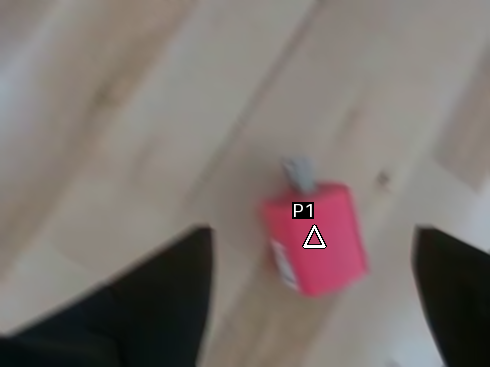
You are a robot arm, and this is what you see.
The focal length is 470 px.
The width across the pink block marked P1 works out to 42 millimetres.
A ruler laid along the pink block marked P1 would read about 59 millimetres.
